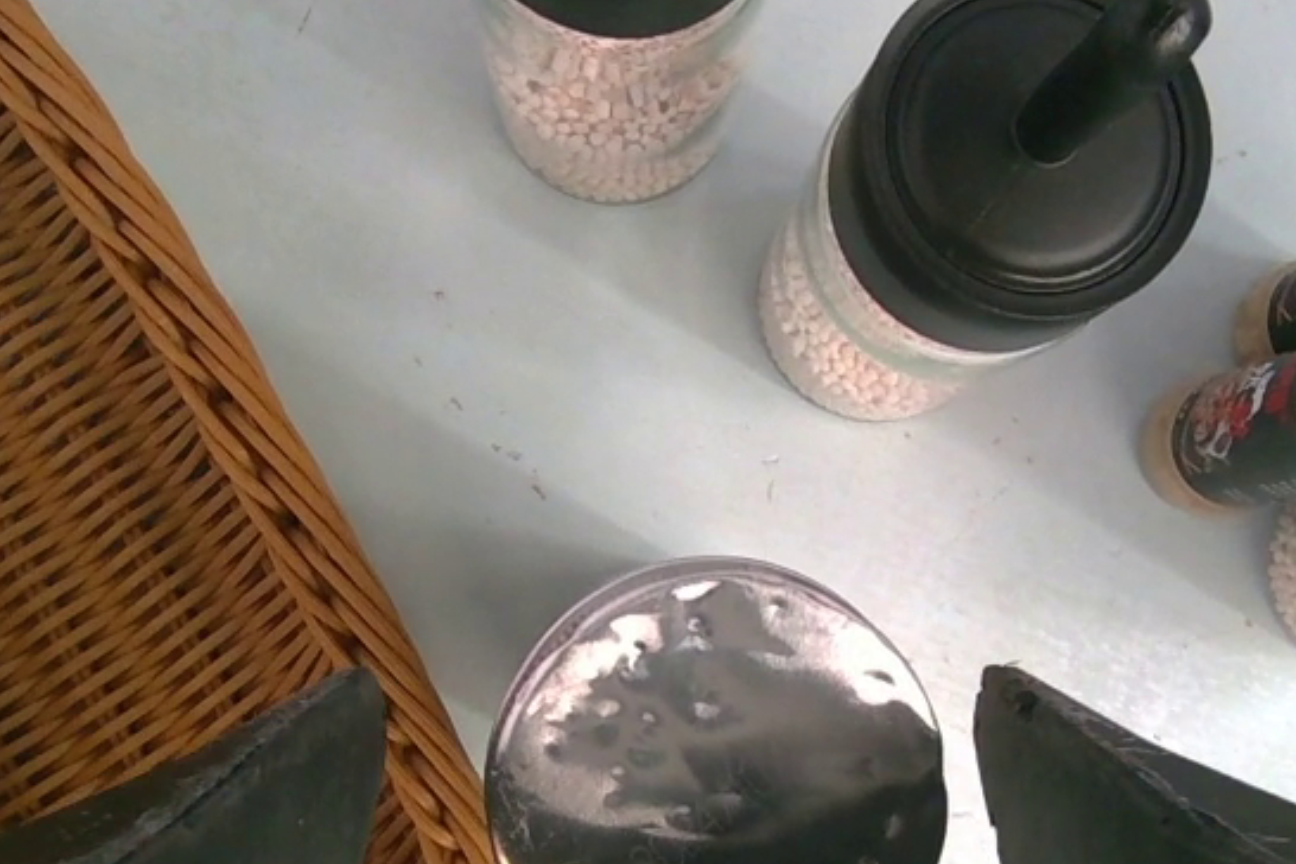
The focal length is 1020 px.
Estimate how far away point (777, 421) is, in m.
0.275
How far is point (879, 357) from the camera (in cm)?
21.1
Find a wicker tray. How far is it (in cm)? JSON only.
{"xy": [22, 568], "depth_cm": 25.1}
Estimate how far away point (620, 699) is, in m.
0.122
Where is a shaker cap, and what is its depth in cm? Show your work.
Position in the image: (1021, 153)
Endpoints: (834, 172), (1209, 172)
Span in the image = 1209 − 834 = 375 px
Physical span ≈ 6.3 cm
Distance from the camera = focal length × physical span / span in the image = 1020 × 6.3 / 375 = 17.1 cm
